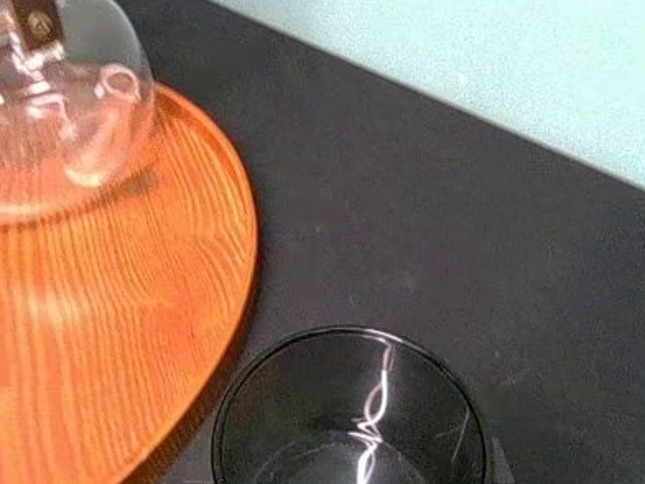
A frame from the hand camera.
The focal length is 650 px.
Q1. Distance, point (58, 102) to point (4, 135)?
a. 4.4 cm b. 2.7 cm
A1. b. 2.7 cm

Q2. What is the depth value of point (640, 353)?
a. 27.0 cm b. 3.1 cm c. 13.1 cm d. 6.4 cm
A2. a. 27.0 cm

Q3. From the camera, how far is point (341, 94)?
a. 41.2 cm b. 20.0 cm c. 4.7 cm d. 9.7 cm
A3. a. 41.2 cm

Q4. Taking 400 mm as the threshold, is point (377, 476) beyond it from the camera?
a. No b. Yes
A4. a. No

